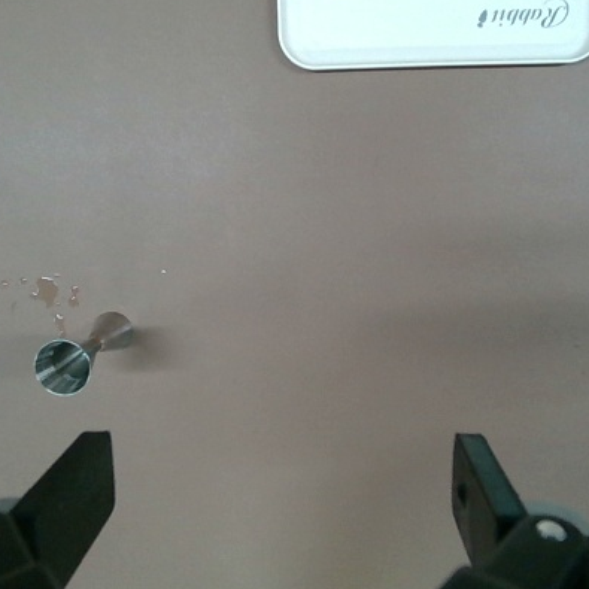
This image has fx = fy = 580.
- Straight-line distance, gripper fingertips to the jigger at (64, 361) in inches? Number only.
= 15.0
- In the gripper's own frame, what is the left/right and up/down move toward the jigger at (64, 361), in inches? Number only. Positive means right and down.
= -8.1, 2.4
